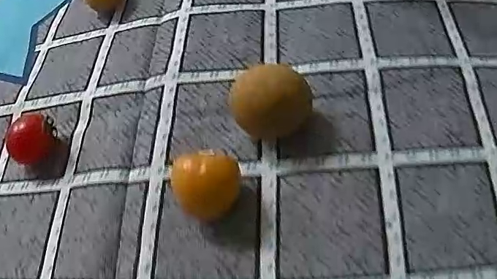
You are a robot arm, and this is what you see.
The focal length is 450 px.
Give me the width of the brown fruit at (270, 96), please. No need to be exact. To grasp the brown fruit at (270, 96), the gripper must open about 3 cm.
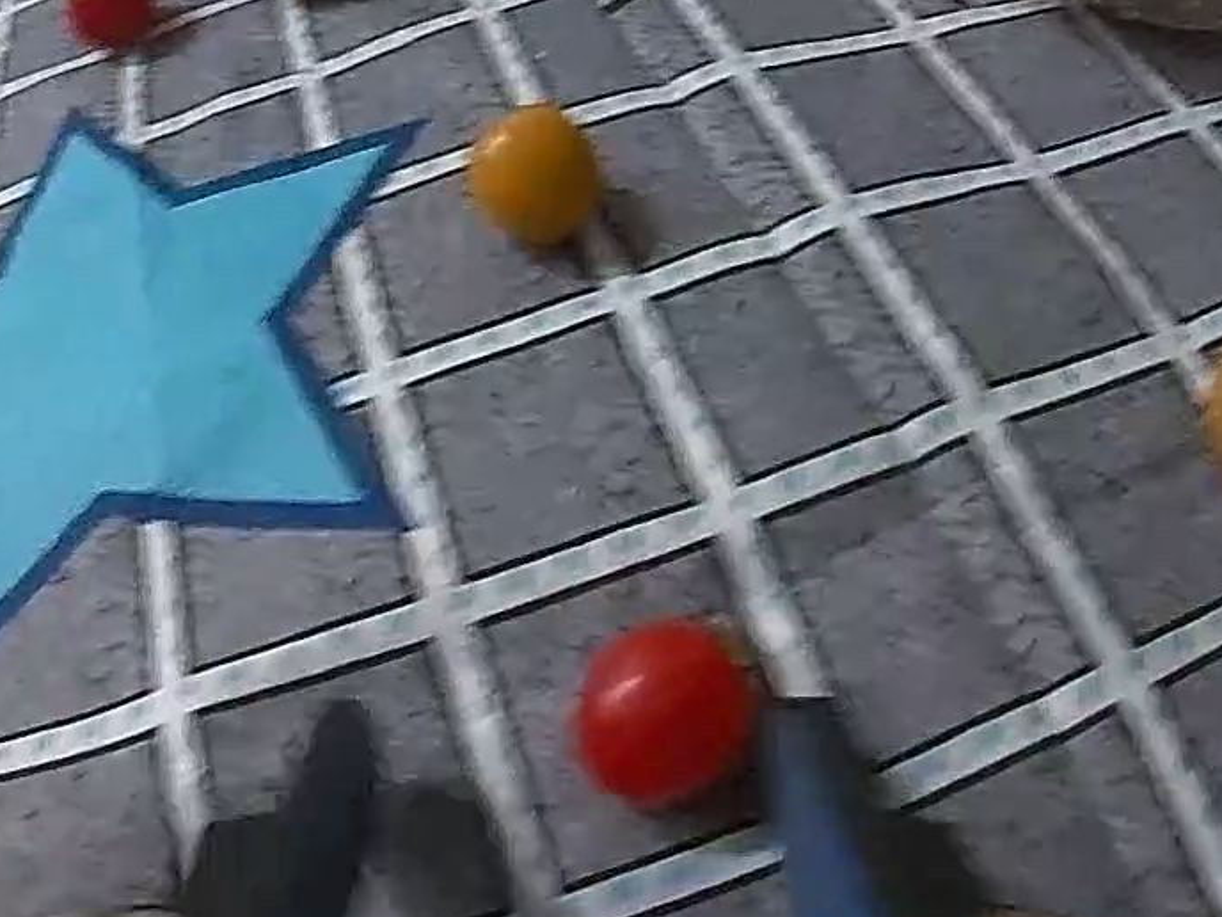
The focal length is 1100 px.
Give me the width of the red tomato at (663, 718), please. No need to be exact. To grasp the red tomato at (663, 718), the gripper must open about 2 cm.
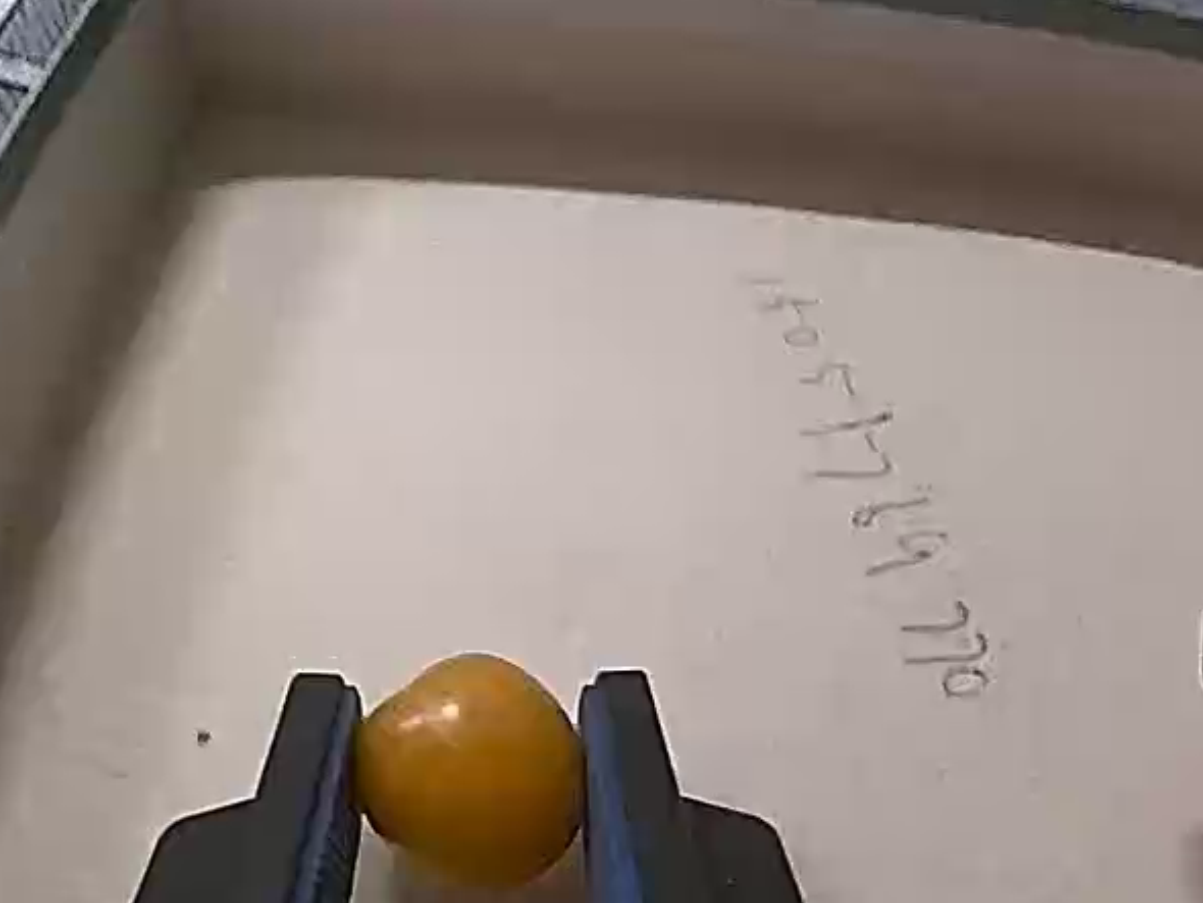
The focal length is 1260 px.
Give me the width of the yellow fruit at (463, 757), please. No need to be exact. To grasp the yellow fruit at (463, 757), the gripper must open about 2 cm.
